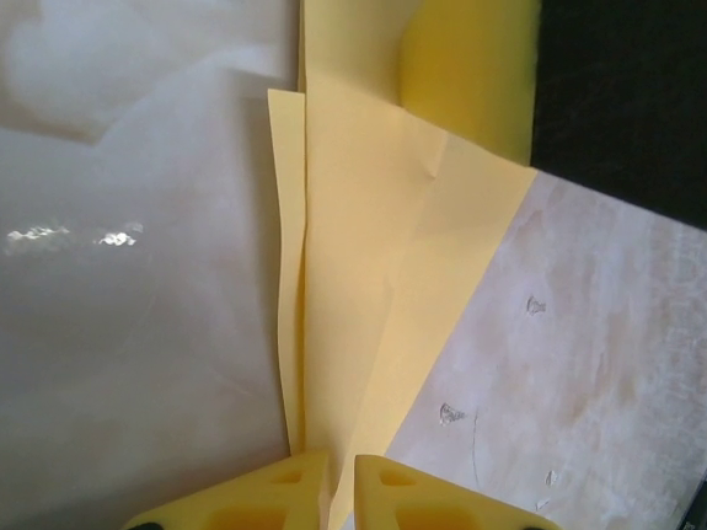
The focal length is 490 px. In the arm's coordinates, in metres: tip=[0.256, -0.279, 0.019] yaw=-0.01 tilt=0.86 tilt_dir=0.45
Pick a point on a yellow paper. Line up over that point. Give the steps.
Yellow paper: pixel (288, 105)
Where the gripper would land: (323, 466)
Error right in the image ≈ -0.009 m
Error up in the image ≈ 0.069 m
Image right, in the arm's axes = (cos(yaw), sin(yaw)) = (cos(-0.01), sin(-0.01)) = (1.000, -0.010)
Image up, in the arm's axes = (-sin(yaw), cos(yaw)) = (0.010, 1.000)
Move = error right × image right + error up × image up = -0.009 × (1.000, -0.010) + 0.069 × (0.010, 1.000) = (-0.008, 0.069) m
Target = tip + move = (0.256, -0.279) + (-0.008, 0.069) = (0.248, -0.210) m
Distance to move = √((-0.008)² + 0.069²) = 0.069 m
Lined up to begin with (within 0.02 m)? 0.069 ≥ 0.02, so no
